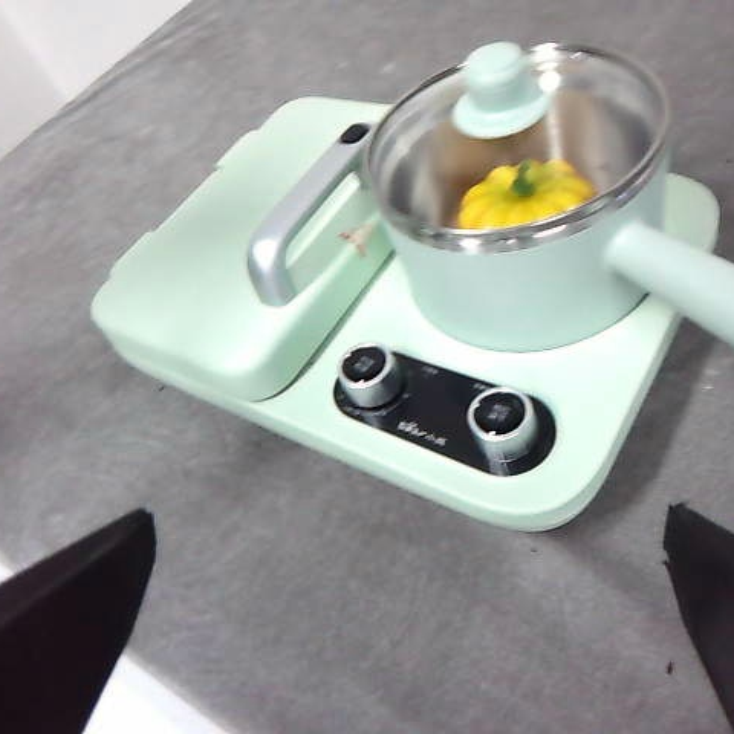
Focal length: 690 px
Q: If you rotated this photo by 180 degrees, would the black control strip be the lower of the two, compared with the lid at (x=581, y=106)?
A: no
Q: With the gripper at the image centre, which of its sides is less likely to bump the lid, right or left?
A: left
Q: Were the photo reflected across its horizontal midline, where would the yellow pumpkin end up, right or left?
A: right
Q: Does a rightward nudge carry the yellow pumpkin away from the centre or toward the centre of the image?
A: away from the centre
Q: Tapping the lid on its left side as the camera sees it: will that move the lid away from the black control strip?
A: yes
